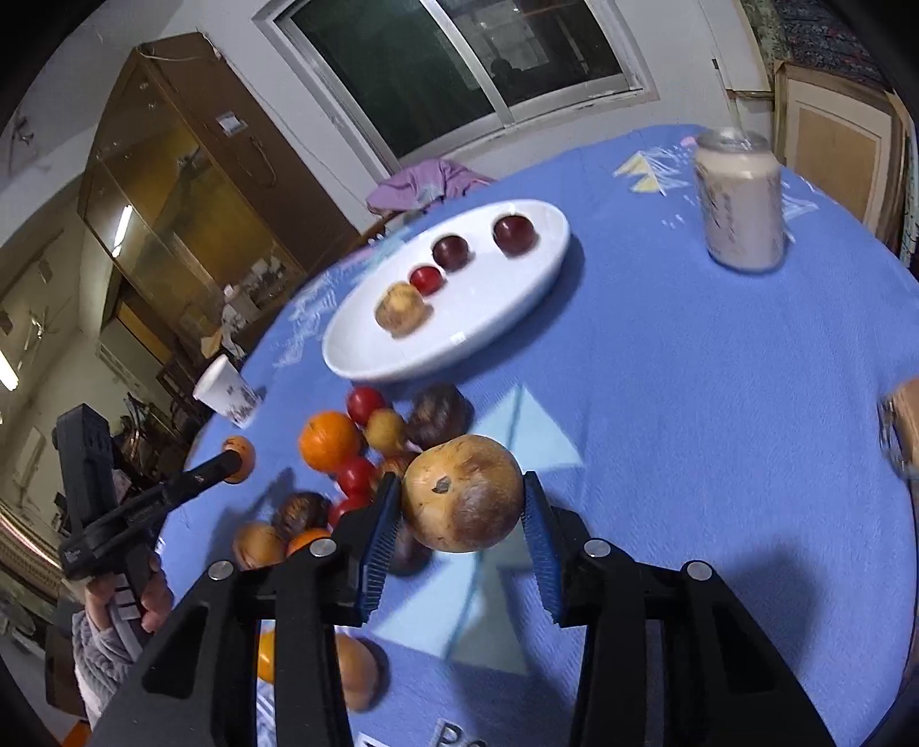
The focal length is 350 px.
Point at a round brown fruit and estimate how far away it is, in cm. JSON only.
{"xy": [463, 493], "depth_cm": 10.2}
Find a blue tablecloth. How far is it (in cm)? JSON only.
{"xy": [718, 403], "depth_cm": 14.3}
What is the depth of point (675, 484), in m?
0.134
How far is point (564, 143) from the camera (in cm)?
102.0
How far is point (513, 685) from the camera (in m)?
0.110
